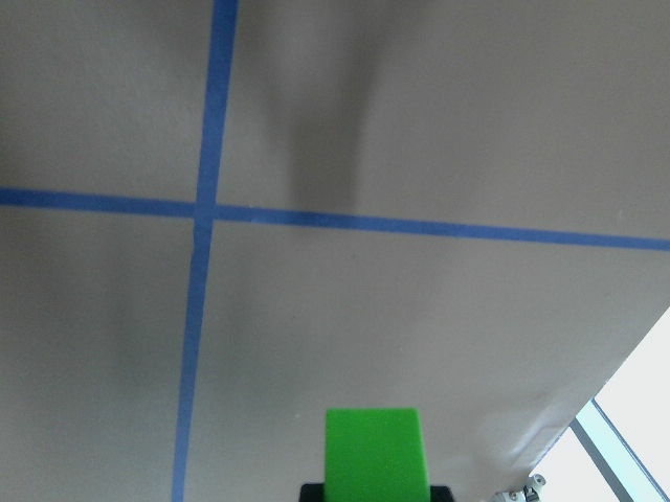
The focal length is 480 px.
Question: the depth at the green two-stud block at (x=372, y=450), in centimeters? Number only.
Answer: 15.6

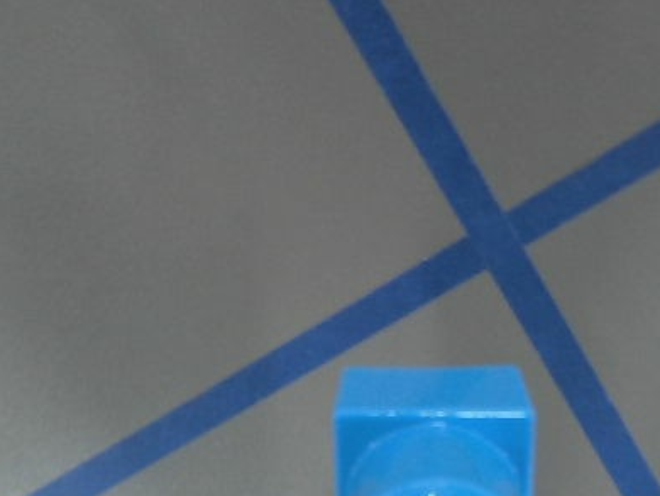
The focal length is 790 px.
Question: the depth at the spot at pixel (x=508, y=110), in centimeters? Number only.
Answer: 18.7

